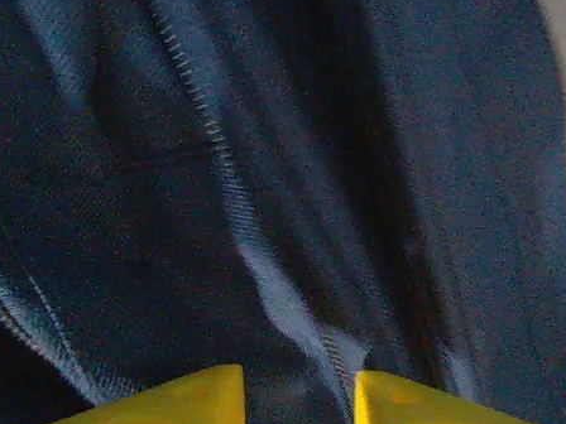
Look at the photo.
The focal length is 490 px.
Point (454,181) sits 0.107 metres from the camera.
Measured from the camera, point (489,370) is 0.119 metres away.
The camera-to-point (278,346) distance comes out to 0.103 metres.
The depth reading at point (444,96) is 0.103 metres.
